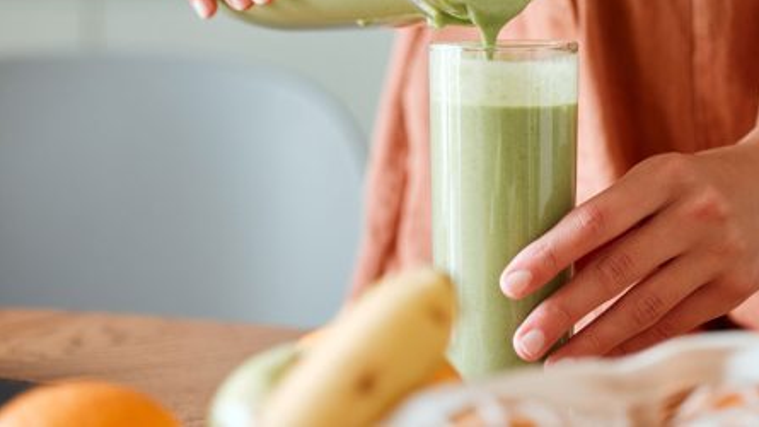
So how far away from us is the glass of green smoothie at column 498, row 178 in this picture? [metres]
0.958 metres, roughly.

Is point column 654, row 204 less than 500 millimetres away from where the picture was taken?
no

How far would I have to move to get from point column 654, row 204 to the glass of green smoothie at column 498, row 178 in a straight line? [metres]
Close to 0.070 metres.

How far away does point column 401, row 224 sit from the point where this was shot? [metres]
Its depth is about 1.312 metres.

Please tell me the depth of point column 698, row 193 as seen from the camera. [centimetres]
Close to 96.3 centimetres.

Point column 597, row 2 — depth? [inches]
About 46.6 inches.

